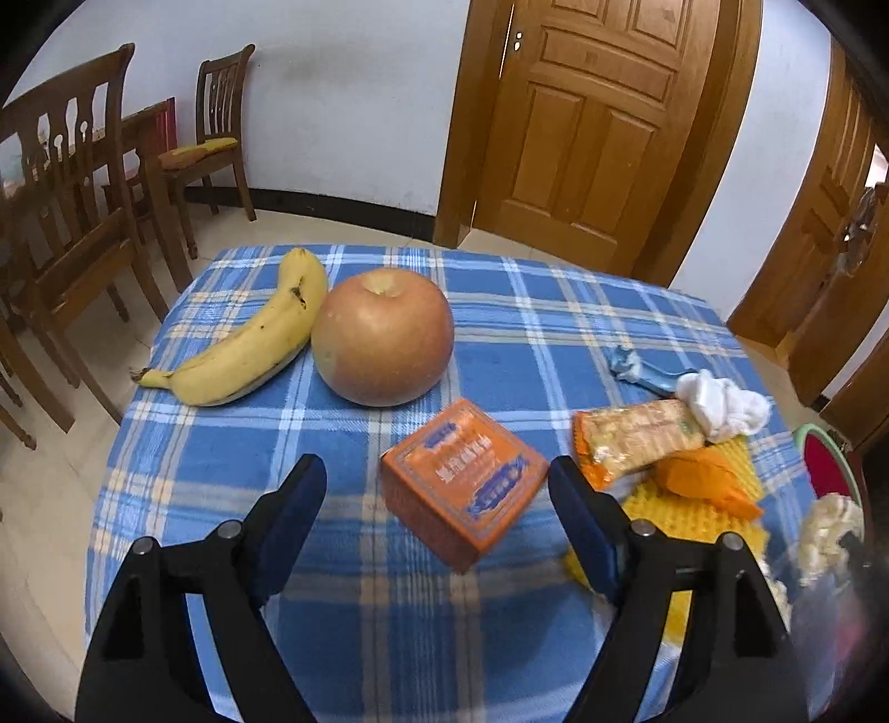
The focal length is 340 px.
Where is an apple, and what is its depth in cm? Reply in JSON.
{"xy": [384, 337], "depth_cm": 13.9}
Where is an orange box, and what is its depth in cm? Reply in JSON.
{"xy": [464, 490], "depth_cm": 10.9}
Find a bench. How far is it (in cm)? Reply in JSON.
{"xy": [500, 312], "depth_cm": 24.4}
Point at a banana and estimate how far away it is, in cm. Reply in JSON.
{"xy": [250, 340], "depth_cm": 15.4}
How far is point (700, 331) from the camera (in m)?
0.286
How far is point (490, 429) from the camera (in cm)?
12.6
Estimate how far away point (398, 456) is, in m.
0.113
